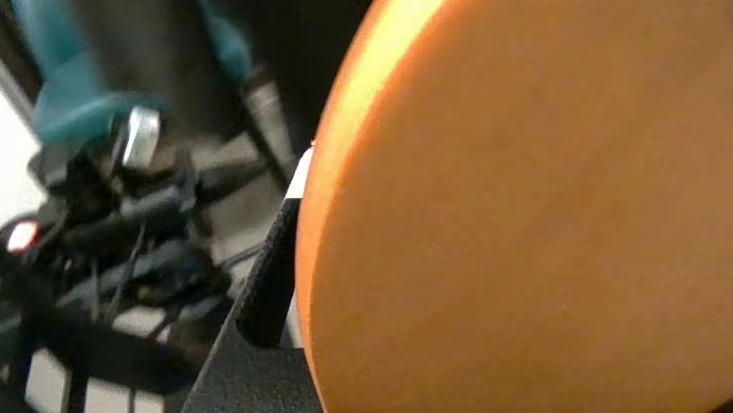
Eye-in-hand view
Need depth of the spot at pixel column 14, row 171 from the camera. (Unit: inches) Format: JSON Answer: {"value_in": 53.1}
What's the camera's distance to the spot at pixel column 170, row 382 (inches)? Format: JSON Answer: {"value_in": 15.1}
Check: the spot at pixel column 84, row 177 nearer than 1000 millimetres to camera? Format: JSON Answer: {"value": true}
